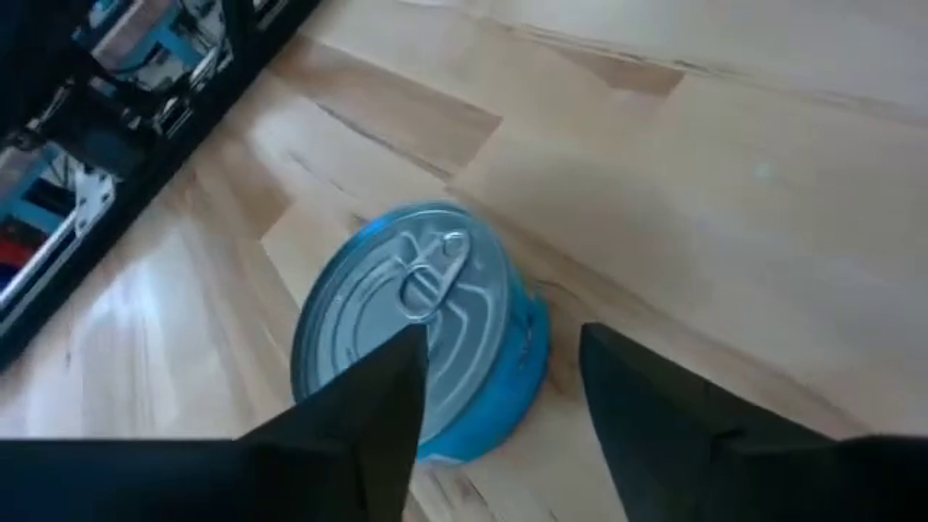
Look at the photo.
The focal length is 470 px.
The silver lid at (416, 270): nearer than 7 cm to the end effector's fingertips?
yes
